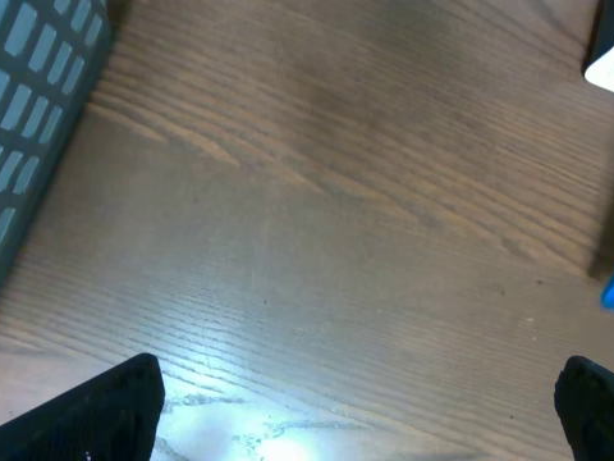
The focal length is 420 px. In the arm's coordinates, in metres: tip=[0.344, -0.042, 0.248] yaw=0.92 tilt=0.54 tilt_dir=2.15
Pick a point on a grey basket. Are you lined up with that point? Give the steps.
Grey basket: pixel (26, 45)
Where the gripper would land: (295, 285)
Offset right in the picture ~ -0.149 m
Offset up in the picture ~ 0.136 m
Picture right, in the arm's axes = (cos(yaw), sin(yaw)) = (cos(0.92), sin(0.92)) = (0.606, 0.796)
Picture up, in the arm's axes = (-sin(yaw), cos(yaw)) = (-0.796, 0.606)
Move = offset right * picture right + offset up * picture up = -0.149 * (0.606, 0.796) + 0.136 * (-0.796, 0.606) = (-0.199, -0.036) m
Target = tip + move = (0.344, -0.042) + (-0.199, -0.036) = (0.145, -0.078) m
Distance to move = sqrt((-0.199)**2 + (-0.036)**2) = 0.202 m
Lined up (within 0.02 m)? 0.202 >= 0.02, so no
